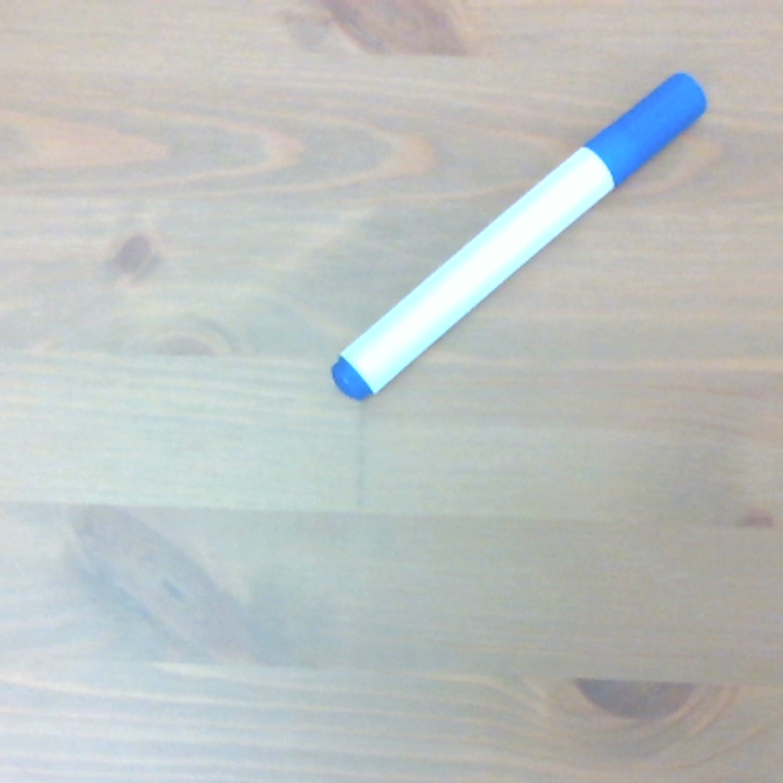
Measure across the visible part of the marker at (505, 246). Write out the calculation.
Actual span: about 13.1 cm
Edge pixels: (339, 388), (695, 84)
Span in the image = sqrt((695 - 339)^2 + (388 - 84)^2) = 468 px
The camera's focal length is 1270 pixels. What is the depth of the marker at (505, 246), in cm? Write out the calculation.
Distance from the camera = focal length * actual span / span in the image = 1270 * 13.1 / 468 = 35.5 cm
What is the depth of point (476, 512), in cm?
37.2
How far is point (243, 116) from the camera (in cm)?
37.7
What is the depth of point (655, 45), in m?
0.374
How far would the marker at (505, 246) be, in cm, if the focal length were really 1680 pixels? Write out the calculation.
Distance from the camera = focal length * actual span / span in the image = 1680 * 13.1 / 468 = 47.0 cm
